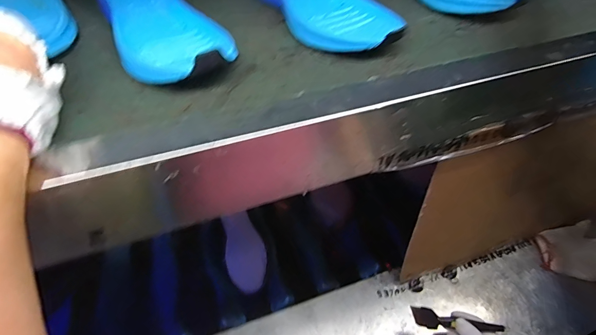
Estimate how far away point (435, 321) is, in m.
0.568
